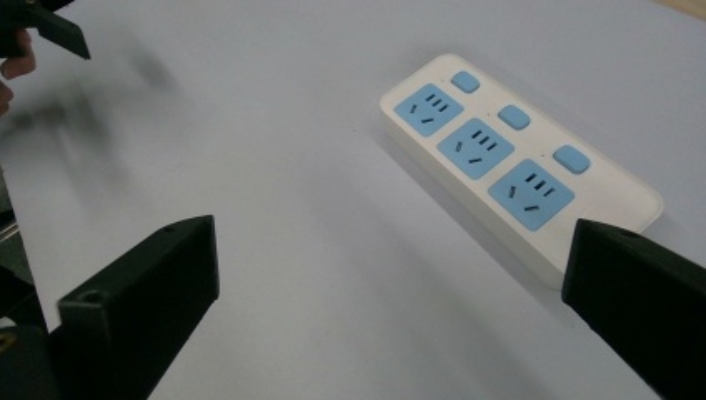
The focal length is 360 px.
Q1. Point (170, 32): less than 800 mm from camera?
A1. Yes

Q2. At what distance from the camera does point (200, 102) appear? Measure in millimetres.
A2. 326 mm

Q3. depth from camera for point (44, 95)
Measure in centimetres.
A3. 37.4 cm

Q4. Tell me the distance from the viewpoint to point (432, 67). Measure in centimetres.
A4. 25.5 cm

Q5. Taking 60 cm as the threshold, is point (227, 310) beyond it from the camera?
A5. No

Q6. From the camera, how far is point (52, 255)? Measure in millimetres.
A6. 280 mm

